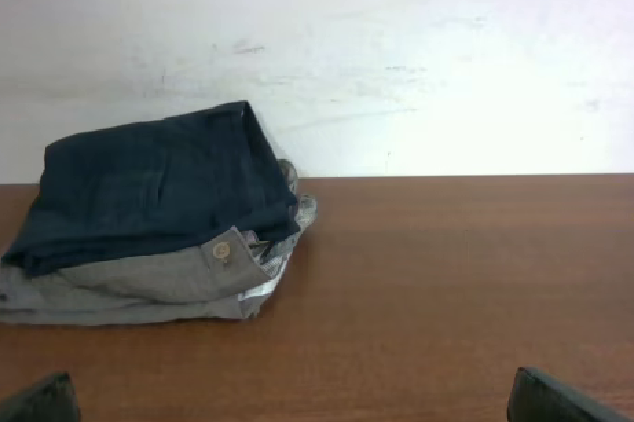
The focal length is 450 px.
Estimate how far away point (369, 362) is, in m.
0.331
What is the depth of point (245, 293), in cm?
36.6
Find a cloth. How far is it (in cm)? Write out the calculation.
Position in the image: (150, 184)
Edges: (34, 204), (277, 168)
Size in the image = sqrt((277 - 34)^2 + (204 - 168)^2) = 246 px
Actual size ≈ 23.8 cm
Distance = focal length * actual size / size in the image = 450 * 23.8 / 246 = 43.5 cm
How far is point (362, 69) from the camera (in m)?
0.557
